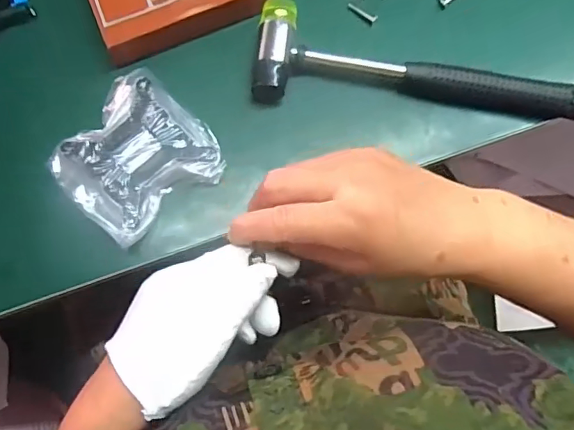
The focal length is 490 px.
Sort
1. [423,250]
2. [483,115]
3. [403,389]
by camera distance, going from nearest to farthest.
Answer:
[403,389] → [423,250] → [483,115]

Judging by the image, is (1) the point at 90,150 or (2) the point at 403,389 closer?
(2) the point at 403,389

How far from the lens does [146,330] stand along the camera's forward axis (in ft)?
0.977

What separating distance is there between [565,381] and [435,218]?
0.356 ft

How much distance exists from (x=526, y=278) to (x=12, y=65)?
41.1 cm

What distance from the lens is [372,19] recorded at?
413 mm

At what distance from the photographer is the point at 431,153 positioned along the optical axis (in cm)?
40.3

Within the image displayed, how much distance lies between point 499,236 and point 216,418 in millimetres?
199

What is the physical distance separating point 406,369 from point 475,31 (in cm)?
28.8

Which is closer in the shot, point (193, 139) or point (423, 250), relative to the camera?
point (423, 250)

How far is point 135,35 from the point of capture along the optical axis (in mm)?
362

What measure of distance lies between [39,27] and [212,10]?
15.1 cm

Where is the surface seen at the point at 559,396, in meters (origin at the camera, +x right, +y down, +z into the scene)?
(0.114, 0.079, 0.228)

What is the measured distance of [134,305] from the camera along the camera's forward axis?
12.14 inches

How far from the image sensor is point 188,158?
1.215 ft

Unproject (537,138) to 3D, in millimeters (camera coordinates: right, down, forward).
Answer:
(453, -137, 1021)

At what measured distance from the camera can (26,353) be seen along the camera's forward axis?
0.722 metres

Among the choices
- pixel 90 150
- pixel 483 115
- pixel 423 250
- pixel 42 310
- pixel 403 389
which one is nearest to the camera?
pixel 403 389

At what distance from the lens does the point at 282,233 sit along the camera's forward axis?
0.292 meters

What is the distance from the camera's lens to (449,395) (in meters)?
0.235

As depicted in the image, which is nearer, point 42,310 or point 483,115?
point 483,115

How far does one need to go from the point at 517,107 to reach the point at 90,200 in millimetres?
327

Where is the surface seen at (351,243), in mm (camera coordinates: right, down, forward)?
(35, 17, 292)
